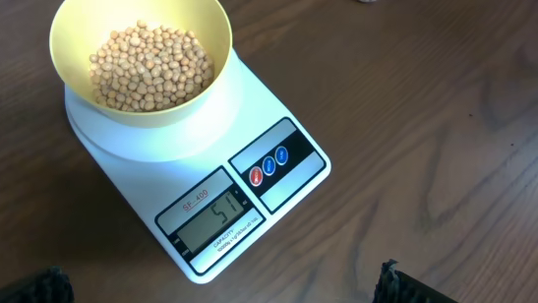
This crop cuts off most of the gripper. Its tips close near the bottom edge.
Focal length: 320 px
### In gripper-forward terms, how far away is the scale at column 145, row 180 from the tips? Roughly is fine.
14 cm.

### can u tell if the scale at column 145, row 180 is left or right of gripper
Left.

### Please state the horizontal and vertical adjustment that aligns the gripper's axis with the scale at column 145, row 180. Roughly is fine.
Left: 6 cm and down: 4 cm.

